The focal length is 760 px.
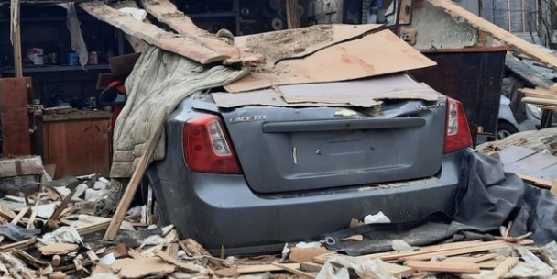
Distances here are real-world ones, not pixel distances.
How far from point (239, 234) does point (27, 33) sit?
8100 millimetres

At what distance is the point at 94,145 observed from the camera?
8.43 metres

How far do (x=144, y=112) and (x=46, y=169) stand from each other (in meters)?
3.60

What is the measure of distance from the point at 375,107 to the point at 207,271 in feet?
4.36

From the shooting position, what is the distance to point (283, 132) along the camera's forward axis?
412 cm

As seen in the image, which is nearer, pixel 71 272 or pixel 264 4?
pixel 71 272

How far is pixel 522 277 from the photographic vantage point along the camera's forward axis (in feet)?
11.9

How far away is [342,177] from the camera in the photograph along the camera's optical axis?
421cm

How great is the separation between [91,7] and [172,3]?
1147 millimetres

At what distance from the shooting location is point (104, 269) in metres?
4.12

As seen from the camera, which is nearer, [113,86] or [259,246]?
[259,246]

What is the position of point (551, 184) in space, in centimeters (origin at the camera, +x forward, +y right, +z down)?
(577, 208, 34)

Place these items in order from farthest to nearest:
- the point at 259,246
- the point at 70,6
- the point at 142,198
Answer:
the point at 70,6 > the point at 142,198 > the point at 259,246

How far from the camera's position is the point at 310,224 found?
414cm

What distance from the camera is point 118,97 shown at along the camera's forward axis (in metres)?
8.14

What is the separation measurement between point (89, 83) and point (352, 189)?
24.8ft

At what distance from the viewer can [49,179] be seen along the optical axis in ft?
26.3

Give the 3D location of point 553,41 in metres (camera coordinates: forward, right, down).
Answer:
(18.70, 6.86, -2.43)

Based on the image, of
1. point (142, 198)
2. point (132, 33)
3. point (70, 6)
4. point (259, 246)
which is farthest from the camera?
point (70, 6)

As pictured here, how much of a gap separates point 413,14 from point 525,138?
96.1 inches

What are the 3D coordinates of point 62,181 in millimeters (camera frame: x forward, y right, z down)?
(7864, -2213, 425)

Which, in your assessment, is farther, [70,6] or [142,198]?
[70,6]

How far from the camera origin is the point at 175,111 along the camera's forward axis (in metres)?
4.51
